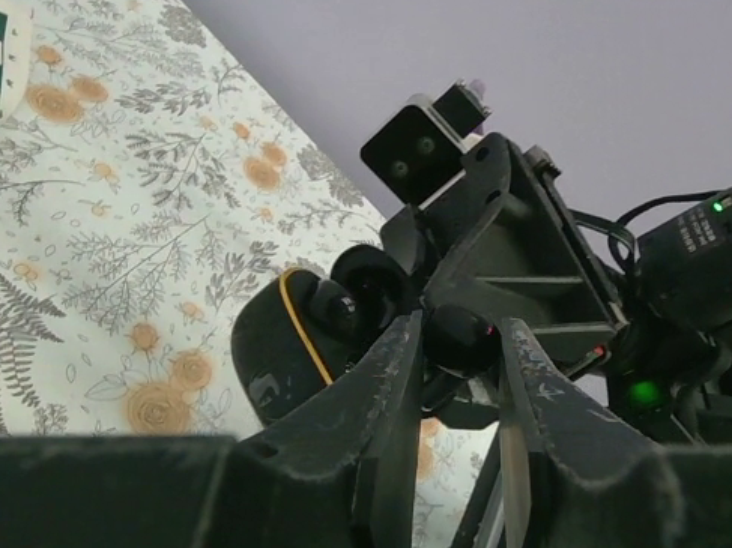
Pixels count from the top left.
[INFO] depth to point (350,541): 7.1 centimetres
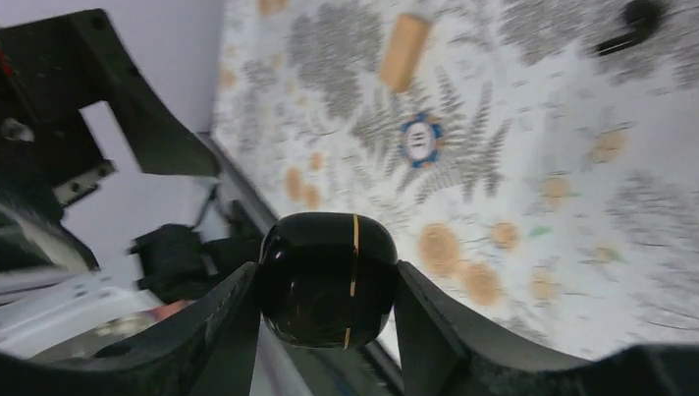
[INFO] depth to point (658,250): 20.5 centimetres
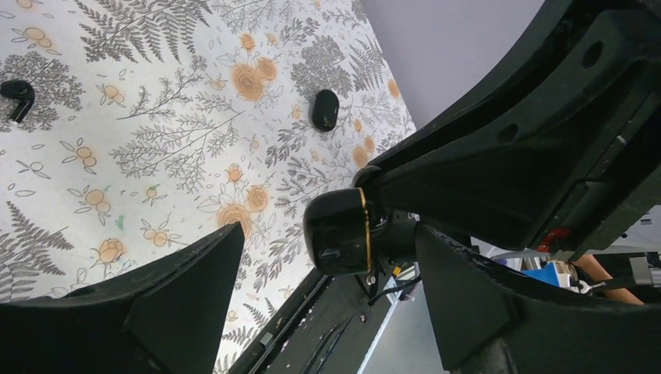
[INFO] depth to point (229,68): 38.8 centimetres
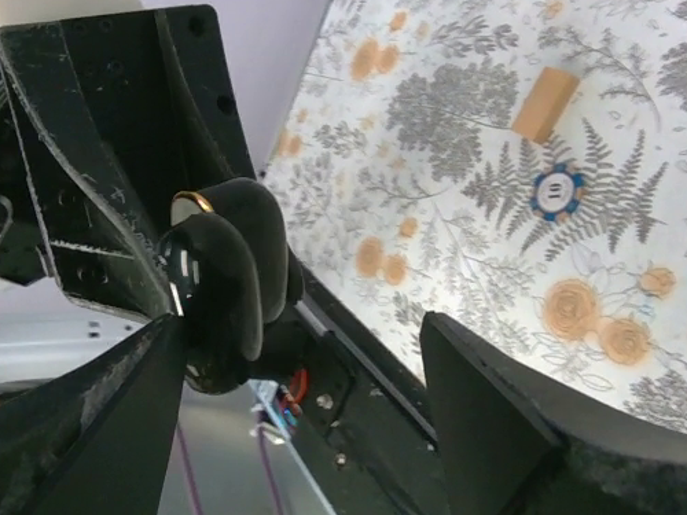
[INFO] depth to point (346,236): 60.5 centimetres
